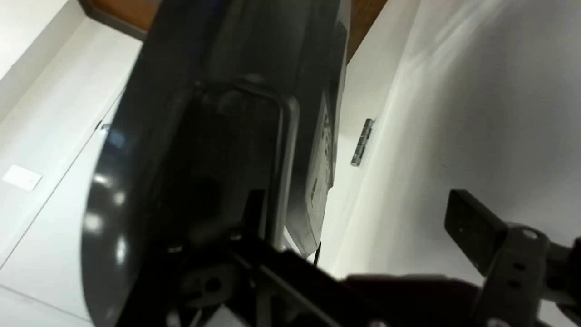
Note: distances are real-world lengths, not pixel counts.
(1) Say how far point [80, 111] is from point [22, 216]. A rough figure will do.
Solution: Around 0.8 m
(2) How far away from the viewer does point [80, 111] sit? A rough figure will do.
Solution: Around 2.5 m
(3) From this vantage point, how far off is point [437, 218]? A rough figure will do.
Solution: Around 0.5 m
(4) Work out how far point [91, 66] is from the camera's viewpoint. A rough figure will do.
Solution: Around 2.6 m
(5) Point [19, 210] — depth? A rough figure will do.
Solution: Around 2.2 m
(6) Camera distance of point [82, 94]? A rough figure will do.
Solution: Around 2.5 m
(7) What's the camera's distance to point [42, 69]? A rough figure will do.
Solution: Around 2.5 m
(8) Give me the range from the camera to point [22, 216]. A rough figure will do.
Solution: Around 2.2 m
